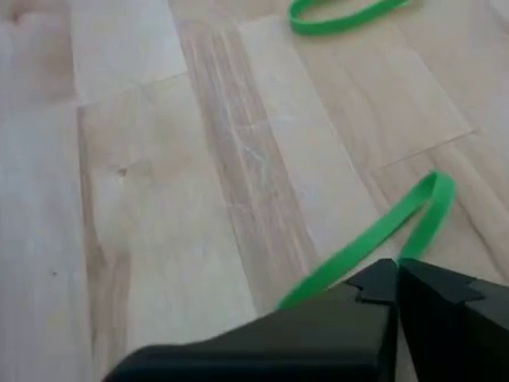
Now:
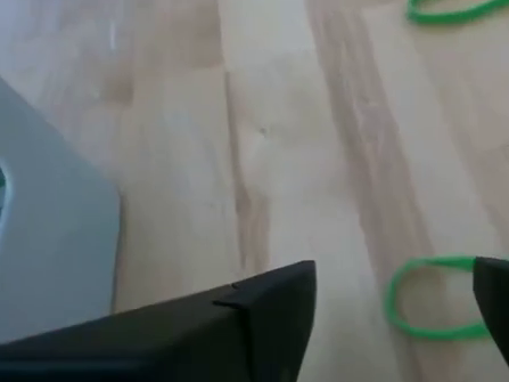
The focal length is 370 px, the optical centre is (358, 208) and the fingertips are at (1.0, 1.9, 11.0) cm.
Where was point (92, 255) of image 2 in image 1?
out of view
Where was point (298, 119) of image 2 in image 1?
[166, 152]
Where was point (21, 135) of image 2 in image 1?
out of view
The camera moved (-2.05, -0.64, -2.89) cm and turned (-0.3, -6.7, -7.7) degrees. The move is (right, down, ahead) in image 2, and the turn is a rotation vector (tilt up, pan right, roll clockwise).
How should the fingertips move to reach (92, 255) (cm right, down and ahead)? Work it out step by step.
In image 1: out of view, so can't triangulate
Depth by eye ≈ 12.7 cm
Right of the camera = (x − centre x) × depth ÷ focal length = (92 − 358) × 12.7 ÷ 370 = -9.1 cm
Down from the camera = (y − centre y) × depth ÷ focal length = (255 − 208) × 12.7 ÷ 370 = 1.6 cm
From the fingertips = (right, down, depth) − fingertips = (-9.1, 1.6, 12.7) − (1.0, 1.9, 11.0) = (-10.1, -0.3, 1.7) cm
Would the fingertips close on that exact spot? no
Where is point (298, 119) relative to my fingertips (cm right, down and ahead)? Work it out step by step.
In image 1: (166, 152)
Lens distortion: small
With the camera's turn undone = (166, 152) rotated by (0.3, 6.7, 7.7) degrees = (226, 132)
Disparity in x = 226 − 298 = -72 px
Pixels from centre = 226 − 358 = -132 px
Depth = (focal length × move right − pixels from centre × move ahead) ÷ disparity = (370 × (-2.05) − (-132) × (-2.89)) ÷ (-72) = (-758.5 − 381.48) ÷ (-72) = -1139.98 ÷ (-72) = 15.8 cm
Right of the camera = (x − centre x) × depth ÷ focal length = (298 − 358) × 15.8 ÷ 370 = -2.6 cm
Down from the camera = (y − centre y) × depth ÷ focal length = (119 − 208) × 15.8 ÷ 370 = -3.8 cm
From the fingertips = (right, down, depth) − fingertips = (-2.6, -3.8, 15.8) − (1.0, 1.9, 11.0) = (-3.6, -5.7, 4.8) cm
Would the fingertips close on that exact spot? no
